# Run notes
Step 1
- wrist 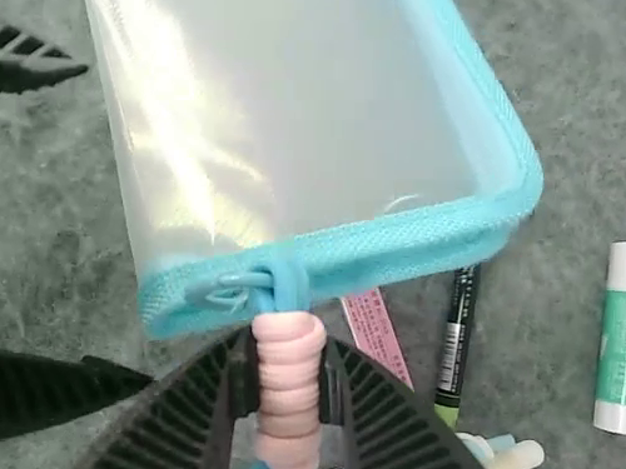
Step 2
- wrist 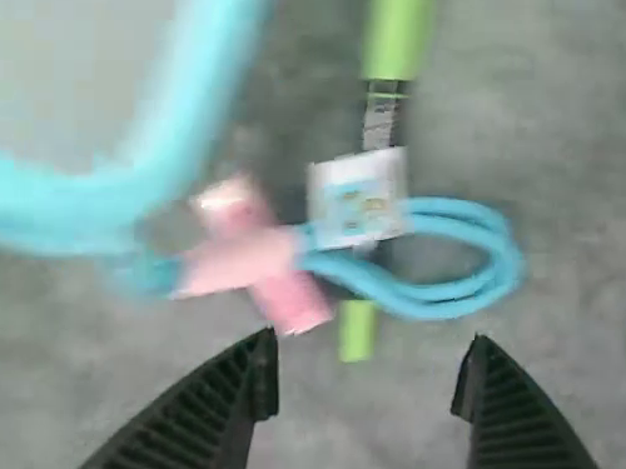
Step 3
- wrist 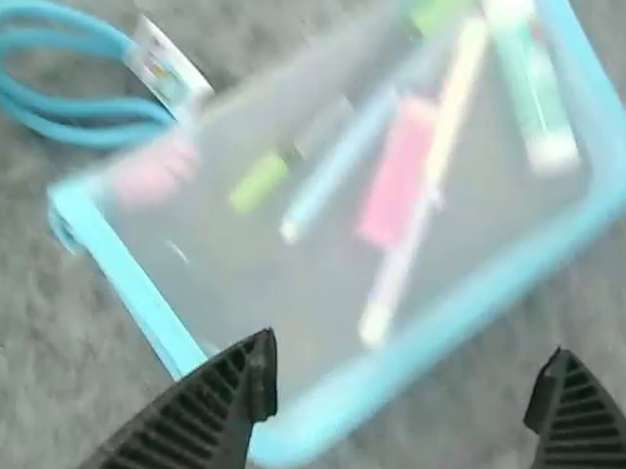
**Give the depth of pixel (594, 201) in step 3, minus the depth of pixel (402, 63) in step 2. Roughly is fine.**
69 mm

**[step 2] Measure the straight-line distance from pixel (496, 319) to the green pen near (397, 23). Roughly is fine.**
111 mm

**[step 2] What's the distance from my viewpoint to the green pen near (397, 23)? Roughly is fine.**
183 mm

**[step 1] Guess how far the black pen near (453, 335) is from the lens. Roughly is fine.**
237 mm

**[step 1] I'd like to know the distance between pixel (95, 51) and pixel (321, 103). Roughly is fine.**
96 mm

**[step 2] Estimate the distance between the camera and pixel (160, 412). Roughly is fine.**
100 mm

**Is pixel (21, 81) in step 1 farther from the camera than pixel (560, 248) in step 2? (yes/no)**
No

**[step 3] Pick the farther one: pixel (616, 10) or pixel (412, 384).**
Pixel (616, 10)

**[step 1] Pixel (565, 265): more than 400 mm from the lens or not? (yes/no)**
No

